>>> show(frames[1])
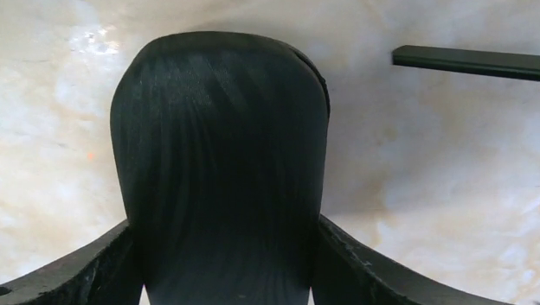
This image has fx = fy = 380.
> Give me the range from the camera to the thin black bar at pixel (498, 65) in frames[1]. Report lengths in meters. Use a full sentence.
The range from the camera to the thin black bar at pixel (498, 65) in frames[1] is 0.099 m.
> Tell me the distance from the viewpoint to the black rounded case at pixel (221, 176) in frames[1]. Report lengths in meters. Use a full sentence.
From the lens, the black rounded case at pixel (221, 176) in frames[1] is about 0.107 m away.
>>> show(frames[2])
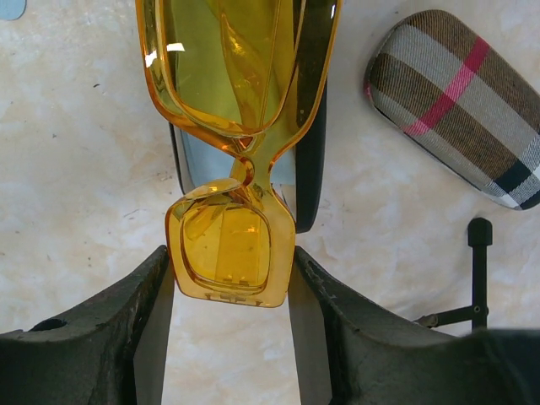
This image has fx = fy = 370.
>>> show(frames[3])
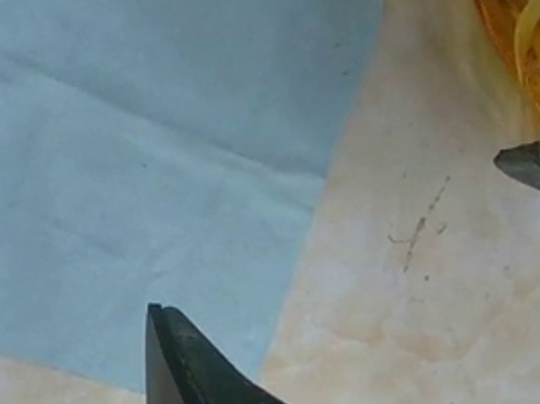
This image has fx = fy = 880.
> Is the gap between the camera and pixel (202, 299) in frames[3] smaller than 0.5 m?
yes
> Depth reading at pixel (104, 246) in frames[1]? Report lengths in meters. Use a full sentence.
Measured from the camera, pixel (104, 246) in frames[1] is 0.099 m away.
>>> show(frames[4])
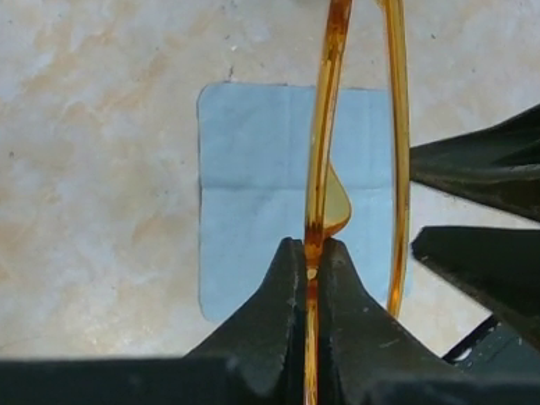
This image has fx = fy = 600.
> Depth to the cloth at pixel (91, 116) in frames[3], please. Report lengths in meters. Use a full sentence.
The z-distance from the camera to the cloth at pixel (91, 116) in frames[3] is 0.230 m.
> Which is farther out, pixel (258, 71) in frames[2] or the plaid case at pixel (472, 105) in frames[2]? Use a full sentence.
Out of pixel (258, 71) in frames[2] and the plaid case at pixel (472, 105) in frames[2], the one further from the camera is the plaid case at pixel (472, 105) in frames[2].
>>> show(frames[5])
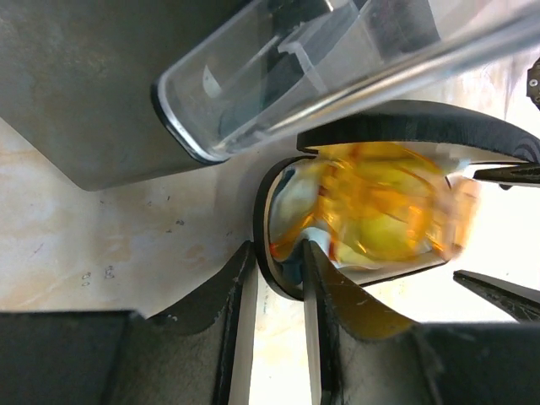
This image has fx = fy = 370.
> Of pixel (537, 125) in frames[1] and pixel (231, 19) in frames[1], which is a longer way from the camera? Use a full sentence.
Between pixel (537, 125) in frames[1] and pixel (231, 19) in frames[1], the greater distance from the camera belongs to pixel (537, 125) in frames[1].
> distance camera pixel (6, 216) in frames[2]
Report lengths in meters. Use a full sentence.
Pixel (6, 216) in frames[2] lies at roughly 0.220 m from the camera.
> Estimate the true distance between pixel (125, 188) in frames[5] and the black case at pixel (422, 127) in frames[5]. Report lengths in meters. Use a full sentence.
The distance from pixel (125, 188) in frames[5] to the black case at pixel (422, 127) in frames[5] is 0.100 m.
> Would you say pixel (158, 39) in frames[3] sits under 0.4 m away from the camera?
yes
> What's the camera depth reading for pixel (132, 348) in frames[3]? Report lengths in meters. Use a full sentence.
Seen from the camera, pixel (132, 348) in frames[3] lies at a depth of 0.243 m.
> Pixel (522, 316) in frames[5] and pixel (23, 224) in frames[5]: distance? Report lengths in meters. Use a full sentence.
Pixel (23, 224) in frames[5] lies at a distance from pixel (522, 316) in frames[5] of about 0.192 m.
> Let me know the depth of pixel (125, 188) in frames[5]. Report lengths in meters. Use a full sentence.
The range from the camera to pixel (125, 188) in frames[5] is 0.119 m.
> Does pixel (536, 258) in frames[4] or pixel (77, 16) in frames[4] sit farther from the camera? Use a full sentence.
Looking at pixel (536, 258) in frames[4] and pixel (77, 16) in frames[4], the one further back is pixel (77, 16) in frames[4].
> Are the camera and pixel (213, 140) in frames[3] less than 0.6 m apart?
yes
